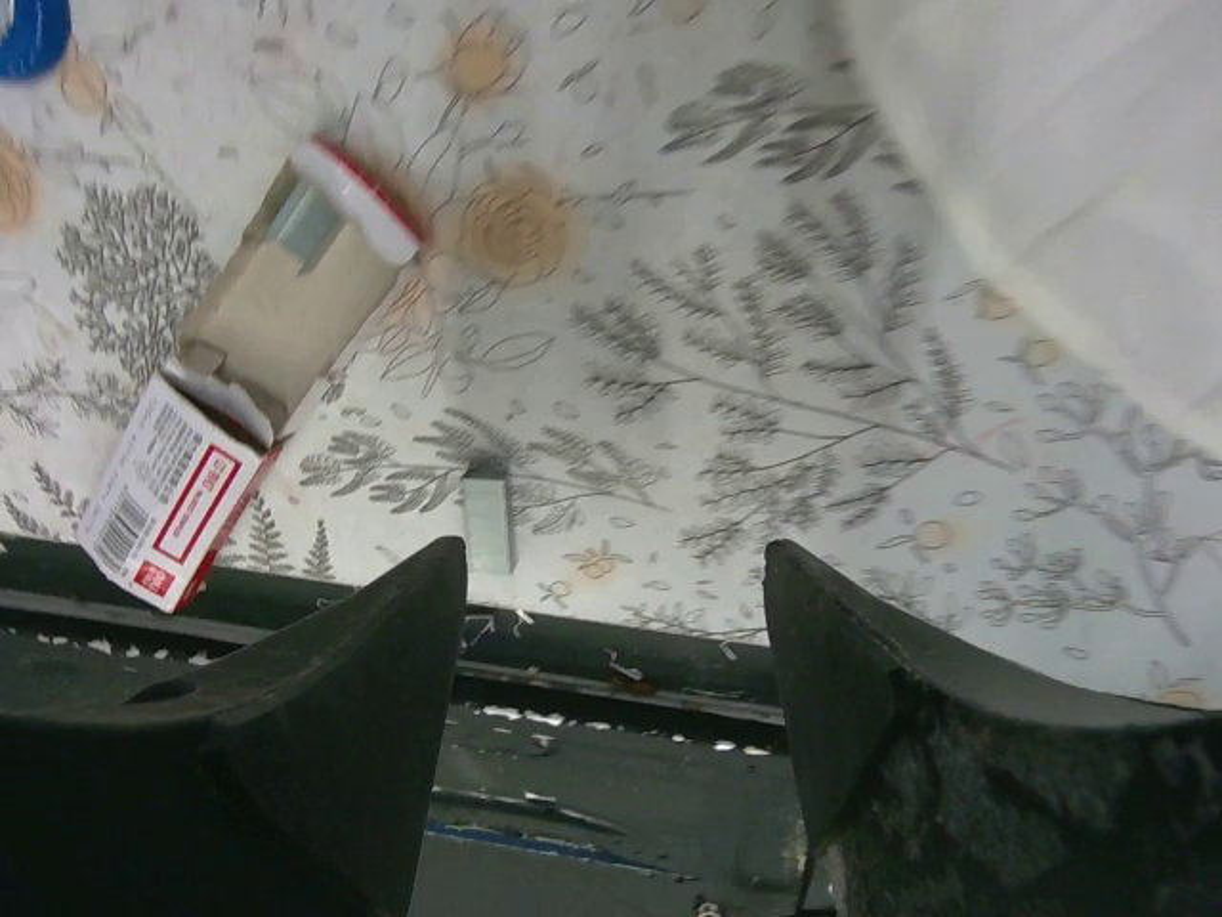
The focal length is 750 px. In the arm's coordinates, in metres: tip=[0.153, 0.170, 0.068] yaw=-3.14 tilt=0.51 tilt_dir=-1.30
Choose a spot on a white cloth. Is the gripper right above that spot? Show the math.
White cloth: at (1058, 125)
Going straight down, the gripper lands at: (650, 449)
Gap right in the image ~ 0.086 m
Gap up in the image ~ 0.081 m
Image right, in the arm's axes = (cos(yaw), sin(yaw)) = (cos(-3.14), sin(-3.14)) = (-1.000, -0.002)
Image up, in the arm's axes = (-sin(yaw), cos(yaw)) = (0.002, -1.000)
Move = gap right * image right + gap up * image up = 0.086 * (-1.000, -0.002) + 0.081 * (0.002, -1.000) = (-0.086, -0.081) m
Target = tip + move = (0.153, 0.170) + (-0.086, -0.081) = (0.067, 0.089) m
Distance to move = sqrt((-0.086)**2 + (-0.081)**2) = 0.118 m
Lined up (within 0.02 m)? 0.118 >= 0.02, so no
